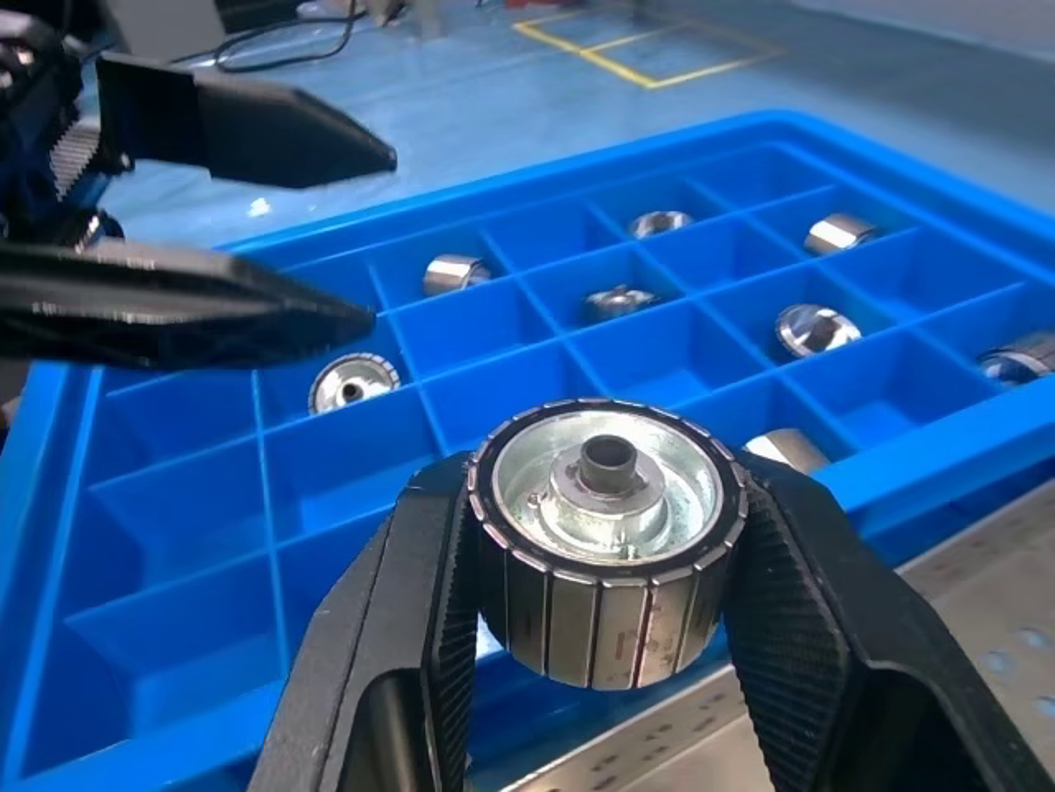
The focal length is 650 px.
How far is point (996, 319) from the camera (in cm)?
25.8
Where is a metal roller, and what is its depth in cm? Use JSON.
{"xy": [610, 504], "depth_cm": 7.7}
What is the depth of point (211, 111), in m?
0.170
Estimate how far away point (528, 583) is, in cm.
7.4
